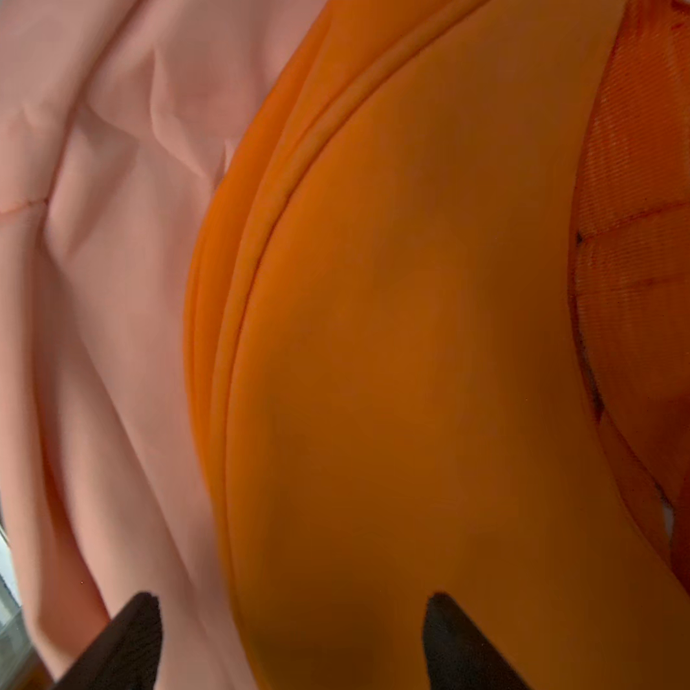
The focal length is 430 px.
1. how far r the fingers from the peach bag at [107, 336]
Reply in plain English.
roughly 7.4 cm
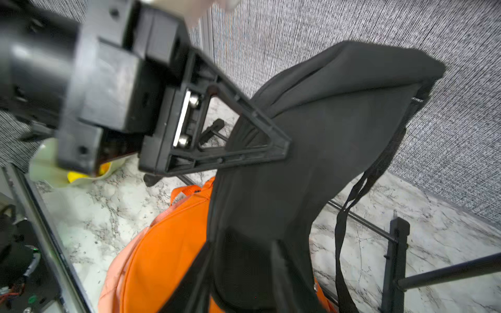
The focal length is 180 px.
2. how far r the fingers from the fabric at [339, 130]
Reply in plain English.
roughly 9.3 cm
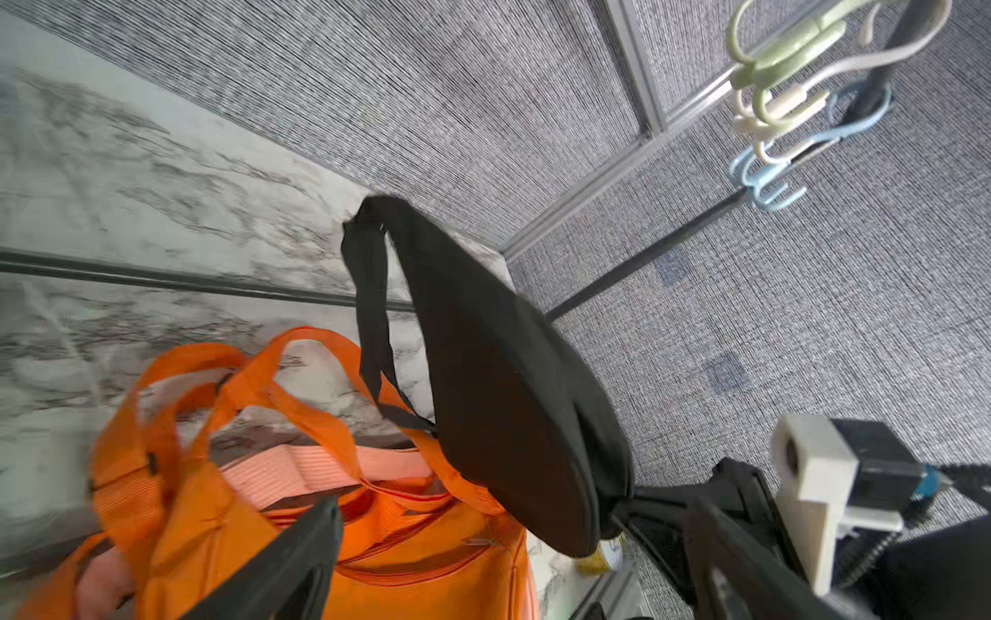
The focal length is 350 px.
3. how far r the fingers from the orange handles at [300, 337]
Reply in plain English.
roughly 34.4 cm
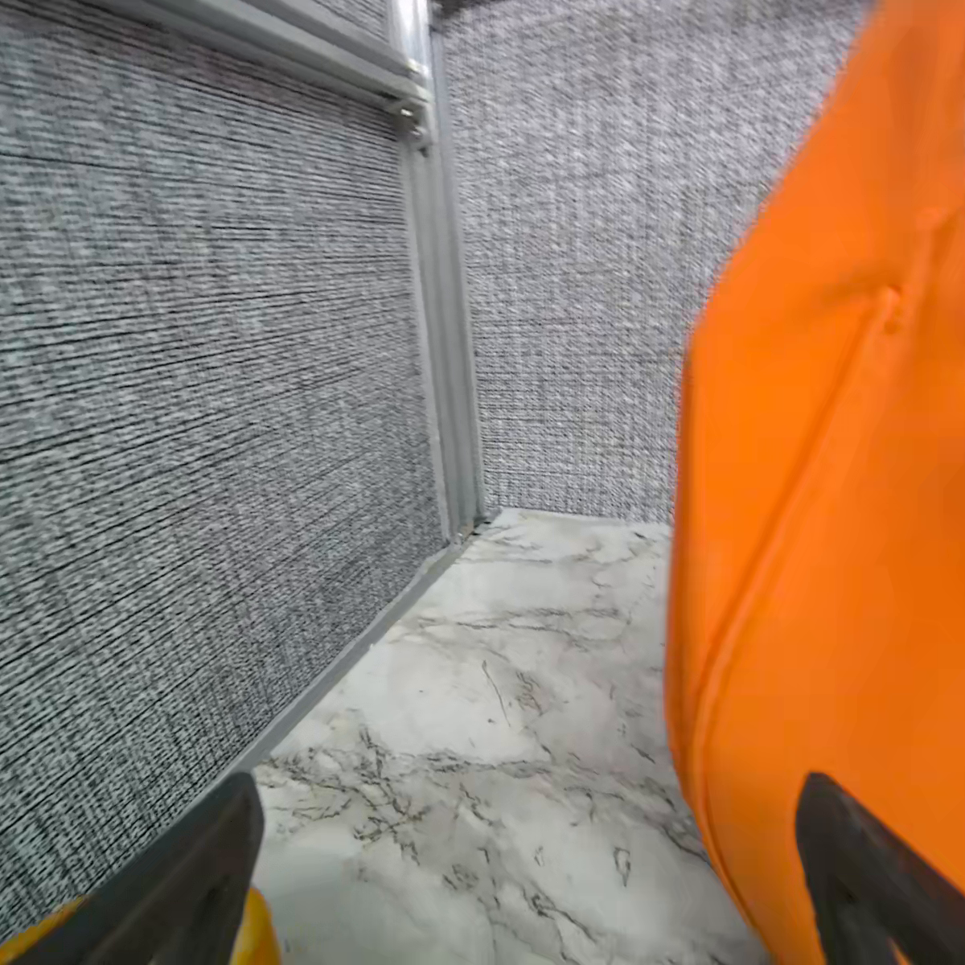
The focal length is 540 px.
4. how far r the fingers from the orange bag at [900, 585]
Reply in plain English.
roughly 10.5 cm
